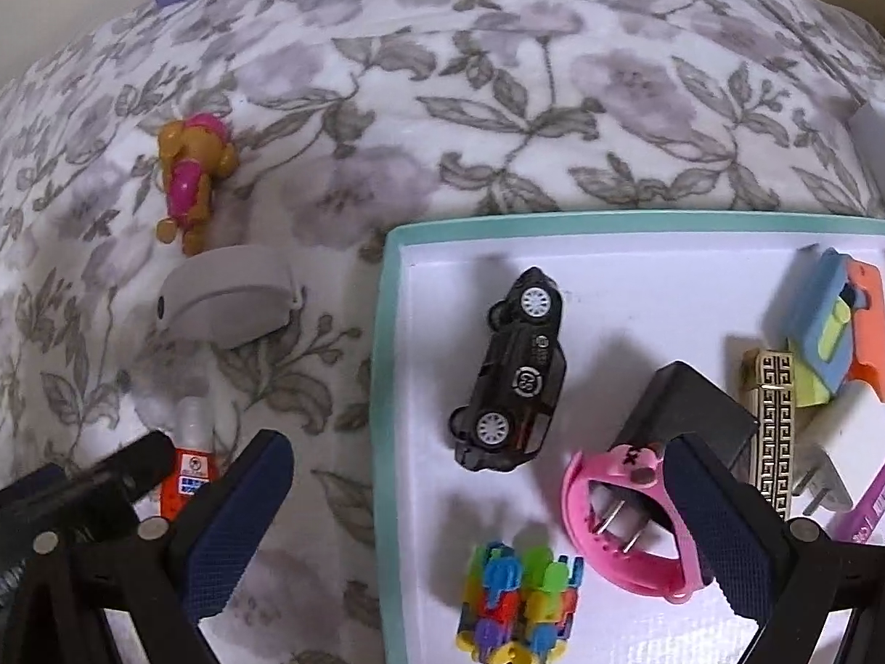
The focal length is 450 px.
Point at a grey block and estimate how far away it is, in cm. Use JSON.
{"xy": [226, 303], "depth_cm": 15.4}
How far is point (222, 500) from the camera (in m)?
0.072
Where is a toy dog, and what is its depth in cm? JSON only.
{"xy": [190, 175], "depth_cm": 18.1}
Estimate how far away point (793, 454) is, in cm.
14.0
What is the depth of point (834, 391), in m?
0.145
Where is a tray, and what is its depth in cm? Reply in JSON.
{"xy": [387, 372], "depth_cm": 15.4}
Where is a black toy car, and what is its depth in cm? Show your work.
Pixel: (512, 372)
Edges: (481, 470), (553, 280)
Apparent size = √((553 - 481)² + (470 - 280)²) = 203 px
Actual size ≈ 6.8 cm
Depth = focal length · actual size / apparent size = 450 · 6.8 / 203 = 15.1 cm
